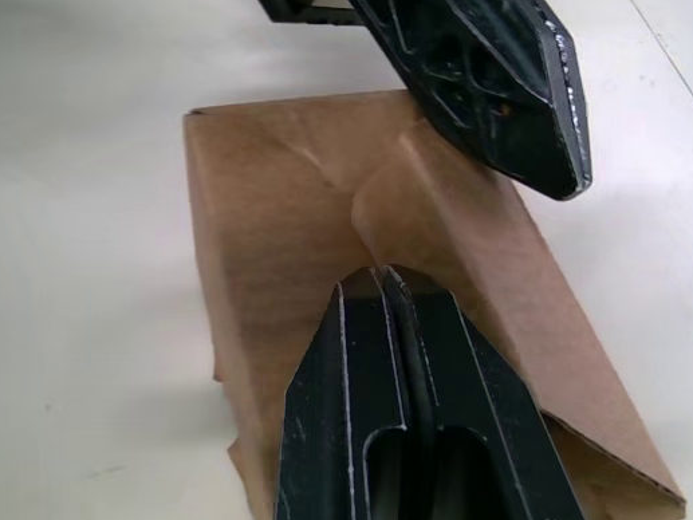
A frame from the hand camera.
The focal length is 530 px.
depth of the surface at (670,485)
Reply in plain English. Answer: The distance between the lens and the surface at (670,485) is 0.091 m.
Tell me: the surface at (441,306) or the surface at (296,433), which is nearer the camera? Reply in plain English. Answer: Comparing how far the surface at (441,306) and the surface at (296,433) are from the camera, the nearer is the surface at (296,433).
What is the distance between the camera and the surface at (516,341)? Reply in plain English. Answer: The surface at (516,341) lies at roughly 0.092 m from the camera.
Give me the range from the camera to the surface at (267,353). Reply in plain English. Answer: From the viewpoint of this photo, the surface at (267,353) is 0.095 m away.
